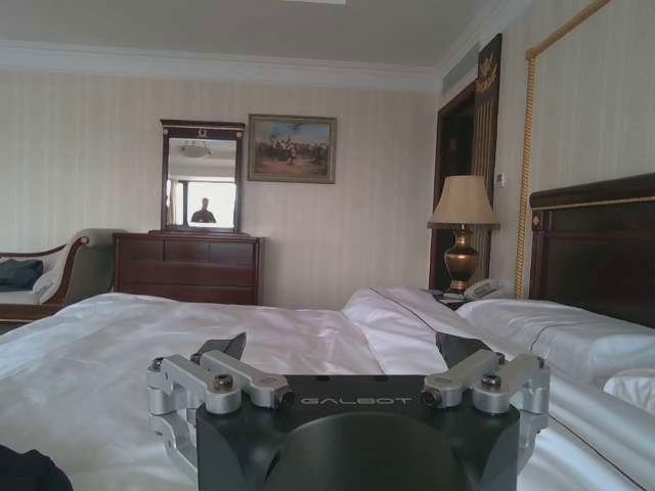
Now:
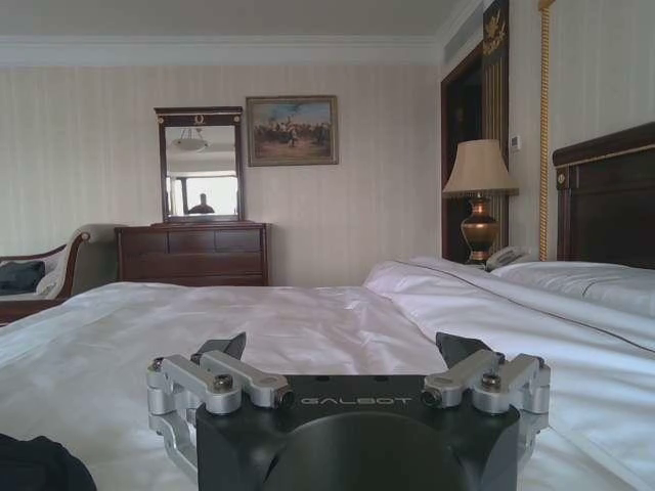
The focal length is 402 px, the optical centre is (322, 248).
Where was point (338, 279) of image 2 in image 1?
[326, 295]
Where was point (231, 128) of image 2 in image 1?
[233, 143]
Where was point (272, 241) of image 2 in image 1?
[265, 255]
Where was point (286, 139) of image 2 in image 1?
[285, 157]
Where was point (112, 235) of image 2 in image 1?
[110, 240]
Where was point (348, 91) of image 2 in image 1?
[348, 114]
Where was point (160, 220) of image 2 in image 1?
[158, 227]
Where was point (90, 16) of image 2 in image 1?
[105, 30]
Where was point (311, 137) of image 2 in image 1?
[309, 156]
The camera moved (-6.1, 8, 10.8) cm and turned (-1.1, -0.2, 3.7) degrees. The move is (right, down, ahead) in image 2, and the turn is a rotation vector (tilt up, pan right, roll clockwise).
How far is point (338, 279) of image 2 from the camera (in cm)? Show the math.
In image 1: (326, 295)
Lens distortion: small
Corrected for the turn = (326, 295) rotated by (1.1, 0.2, -3.7) degrees = (330, 287)
Shift in x = 330 - 338 = -8 px, too small to triangulate
Estimated depth ~ 362.6 cm
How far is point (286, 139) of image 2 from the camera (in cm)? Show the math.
In image 1: (285, 157)
Lens distortion: small
Corrected for the turn = (285, 157) rotated by (1.1, 0.2, -3.7) degrees = (280, 151)
Shift in y = 151 - 139 = 12 px
Pixels from centre = 151 - 248 = -97 px
Depth = (focal length * move down - pixels from centre * move ahead) / shift = (402 * 8 - (-97) * 10.8) / 12 = (3216 - (-1047.6)) / 12 = 4263.6 / 12 = 355.3 cm
